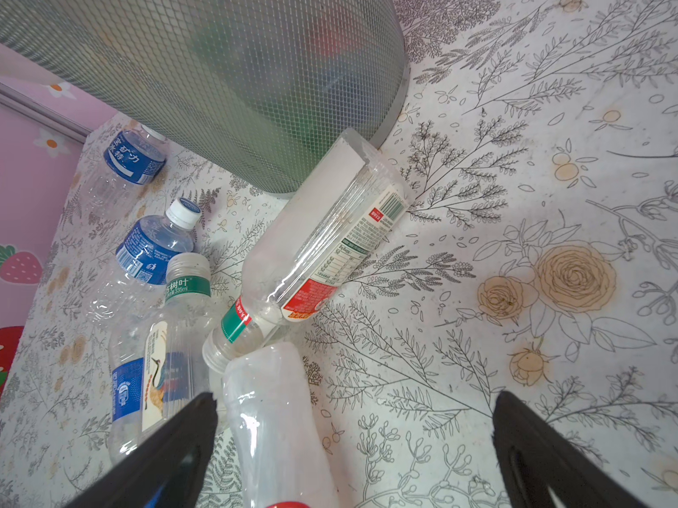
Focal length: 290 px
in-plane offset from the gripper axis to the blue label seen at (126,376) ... Left 0.20 m, then down 0.12 m
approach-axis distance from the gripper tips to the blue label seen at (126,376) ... 0.12 m
